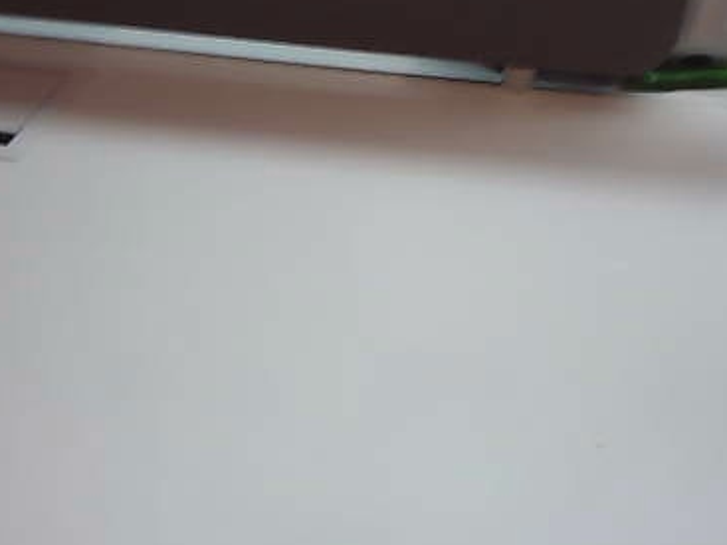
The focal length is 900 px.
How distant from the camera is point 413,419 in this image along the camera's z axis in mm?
422

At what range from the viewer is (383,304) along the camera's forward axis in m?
0.481

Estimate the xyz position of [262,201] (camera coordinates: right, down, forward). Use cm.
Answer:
(-6.1, -4.4, 55.0)

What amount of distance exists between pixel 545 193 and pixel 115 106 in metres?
0.303

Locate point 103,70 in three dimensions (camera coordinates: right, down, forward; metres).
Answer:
(-0.192, -0.150, 0.671)

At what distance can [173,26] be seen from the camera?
0.659 meters

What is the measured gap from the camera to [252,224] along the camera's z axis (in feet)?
1.748

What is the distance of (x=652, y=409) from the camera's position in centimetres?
42.5

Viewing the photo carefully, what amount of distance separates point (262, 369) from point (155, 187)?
0.560 ft

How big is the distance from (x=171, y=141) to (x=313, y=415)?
0.254 m

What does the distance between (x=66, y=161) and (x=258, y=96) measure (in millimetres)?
141

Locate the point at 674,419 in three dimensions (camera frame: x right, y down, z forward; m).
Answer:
(0.146, 0.069, 0.421)

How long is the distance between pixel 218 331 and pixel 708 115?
0.382 metres

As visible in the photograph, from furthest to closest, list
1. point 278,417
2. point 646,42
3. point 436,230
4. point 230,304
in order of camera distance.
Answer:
1. point 646,42
2. point 436,230
3. point 230,304
4. point 278,417

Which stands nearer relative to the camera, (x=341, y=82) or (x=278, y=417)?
(x=278, y=417)

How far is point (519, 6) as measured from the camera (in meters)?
0.597

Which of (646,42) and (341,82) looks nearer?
(646,42)

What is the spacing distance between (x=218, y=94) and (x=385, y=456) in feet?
1.111

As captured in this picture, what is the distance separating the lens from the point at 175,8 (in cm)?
64.8

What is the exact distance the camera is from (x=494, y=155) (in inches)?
23.13

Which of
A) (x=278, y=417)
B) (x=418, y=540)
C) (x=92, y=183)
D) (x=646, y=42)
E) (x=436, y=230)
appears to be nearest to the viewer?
(x=418, y=540)

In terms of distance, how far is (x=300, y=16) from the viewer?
0.634m

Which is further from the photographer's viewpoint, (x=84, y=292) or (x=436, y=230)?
(x=436, y=230)
